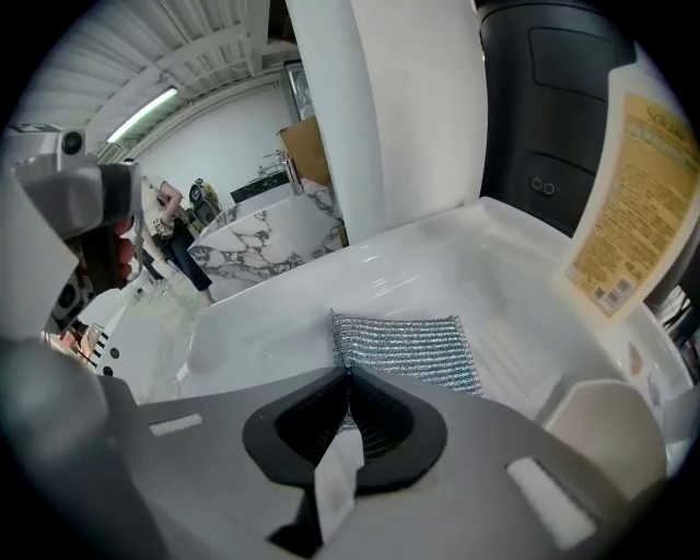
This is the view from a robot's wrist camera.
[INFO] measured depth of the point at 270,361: 142 millimeters.
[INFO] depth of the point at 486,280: 181 millimeters.
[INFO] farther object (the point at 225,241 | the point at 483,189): The point at 225,241.
